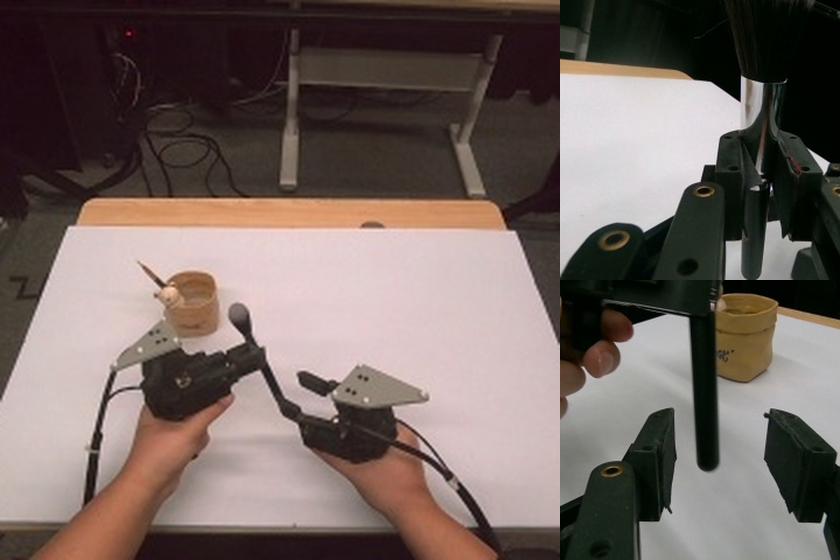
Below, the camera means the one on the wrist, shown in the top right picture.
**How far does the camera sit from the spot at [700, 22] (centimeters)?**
144.4 centimeters.

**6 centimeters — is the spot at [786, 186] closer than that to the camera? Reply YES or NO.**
NO.

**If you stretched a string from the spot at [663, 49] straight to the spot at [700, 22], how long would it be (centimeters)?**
26.1 centimeters.

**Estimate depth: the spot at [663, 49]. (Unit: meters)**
1.460 meters.

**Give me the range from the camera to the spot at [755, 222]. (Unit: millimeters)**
92 millimeters.

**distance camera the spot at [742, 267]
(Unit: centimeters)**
11.5 centimeters.

